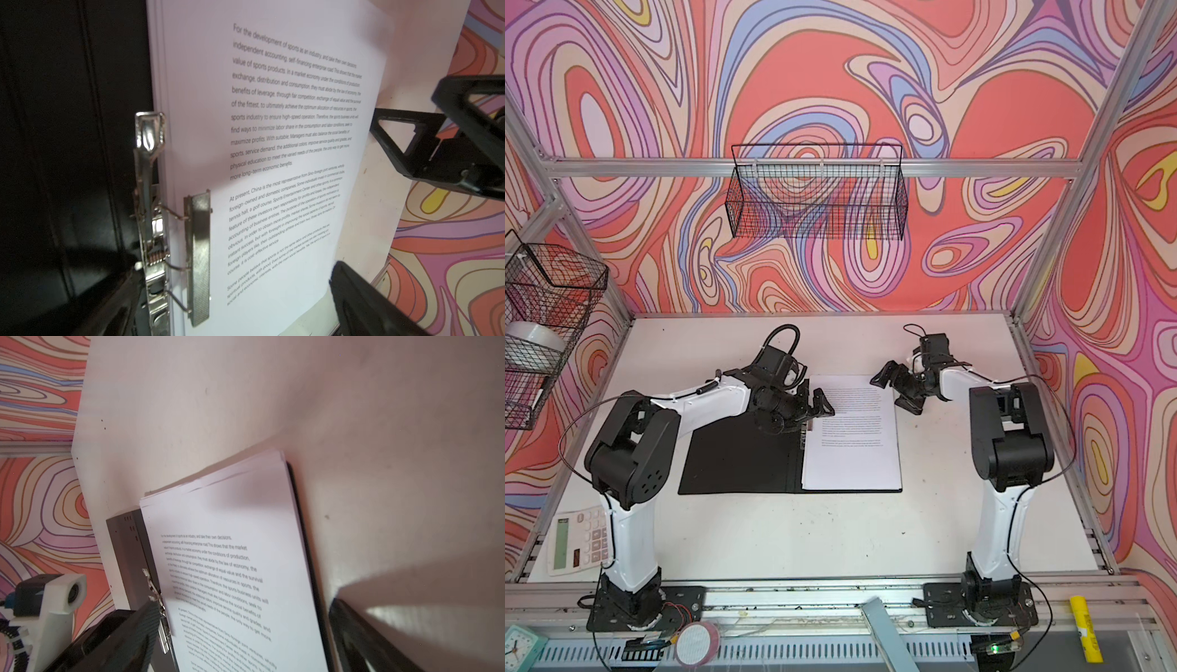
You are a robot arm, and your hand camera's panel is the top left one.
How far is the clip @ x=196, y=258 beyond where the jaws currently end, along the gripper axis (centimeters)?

1.1 cm or so.

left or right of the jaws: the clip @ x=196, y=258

That's left.

